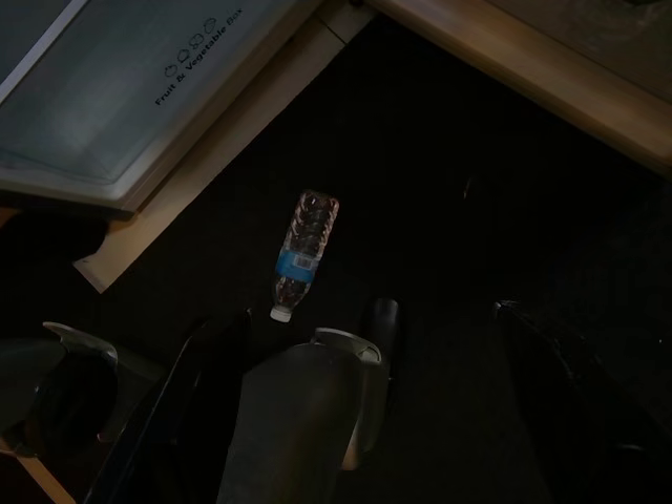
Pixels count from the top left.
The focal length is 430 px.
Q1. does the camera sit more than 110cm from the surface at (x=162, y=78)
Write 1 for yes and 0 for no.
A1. 0

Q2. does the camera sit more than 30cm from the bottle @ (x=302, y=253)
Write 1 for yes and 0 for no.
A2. 1

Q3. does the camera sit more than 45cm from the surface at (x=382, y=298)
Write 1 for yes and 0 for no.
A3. 1

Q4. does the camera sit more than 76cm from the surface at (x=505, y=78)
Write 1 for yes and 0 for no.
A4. 0

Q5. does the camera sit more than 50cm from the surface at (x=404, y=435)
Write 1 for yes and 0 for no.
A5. 1

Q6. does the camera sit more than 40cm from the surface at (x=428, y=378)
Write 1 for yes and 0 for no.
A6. 1

